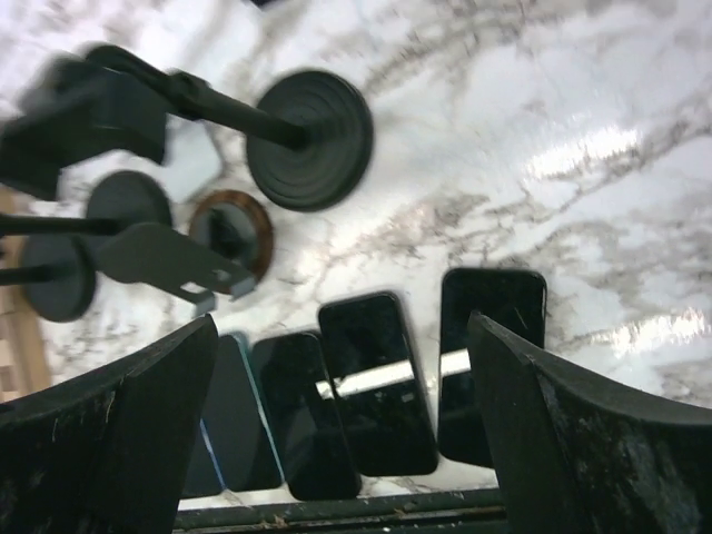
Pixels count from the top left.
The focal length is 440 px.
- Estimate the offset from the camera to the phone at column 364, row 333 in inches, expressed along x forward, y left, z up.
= [13.6, -0.2, -2.0]
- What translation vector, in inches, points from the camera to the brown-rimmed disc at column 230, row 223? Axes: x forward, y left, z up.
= [15.0, 4.4, 1.6]
